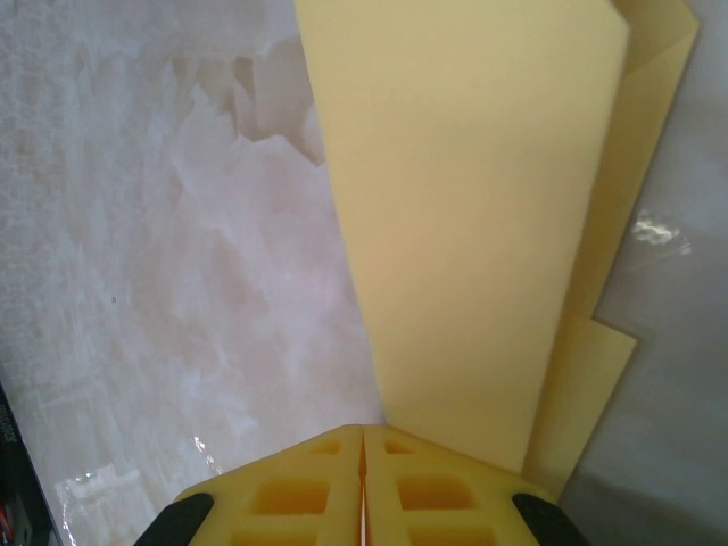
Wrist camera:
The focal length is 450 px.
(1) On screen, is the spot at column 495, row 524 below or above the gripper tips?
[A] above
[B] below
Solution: B
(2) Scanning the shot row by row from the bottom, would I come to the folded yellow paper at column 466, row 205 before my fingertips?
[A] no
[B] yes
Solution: A
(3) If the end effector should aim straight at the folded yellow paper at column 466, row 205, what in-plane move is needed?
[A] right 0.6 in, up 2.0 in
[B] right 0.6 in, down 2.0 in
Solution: A
